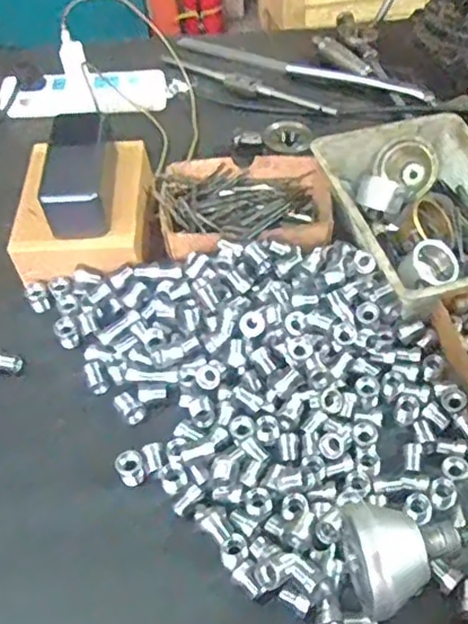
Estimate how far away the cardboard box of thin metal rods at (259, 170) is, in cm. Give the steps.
Endpoints: (158, 211), (332, 198)
Real size ~ 18.2 cm
Size in pixels = sqrt((332 - 158)**2 + (211 - 198)**2) = 174 px
Focal length ~ 640 px
Depth = focal length * real size / size in pixels = 640 * 18.2 / 174 = 66.9 cm
